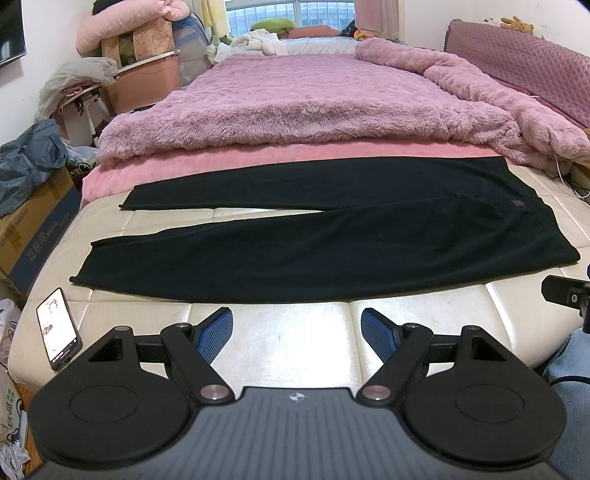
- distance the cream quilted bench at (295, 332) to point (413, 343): 9.3 in
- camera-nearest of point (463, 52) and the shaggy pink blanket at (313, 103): the shaggy pink blanket at (313, 103)
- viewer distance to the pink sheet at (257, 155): 24.0 in
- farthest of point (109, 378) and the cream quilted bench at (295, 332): the cream quilted bench at (295, 332)
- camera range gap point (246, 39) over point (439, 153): 49.1 in
